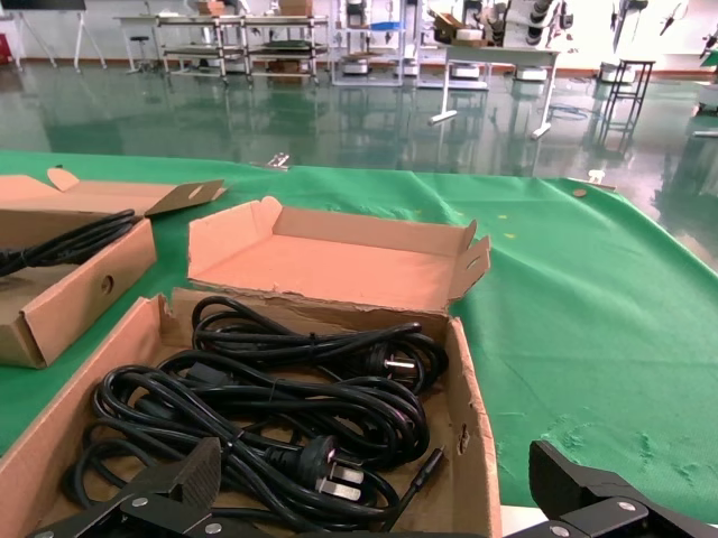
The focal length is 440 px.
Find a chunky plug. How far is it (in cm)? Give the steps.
Location: (312, 465)
Endpoints: (268, 448), (362, 474)
Apparent size = √((362 − 268)² + (474 − 448)²) = 98 px
Real size ≈ 5.7 cm
Depth = focal length × real size ÷ apparent size = 440 × 5.7 ÷ 98 = 25.6 cm
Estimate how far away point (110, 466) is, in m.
0.27
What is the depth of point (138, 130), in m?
3.28
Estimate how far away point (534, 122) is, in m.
3.48
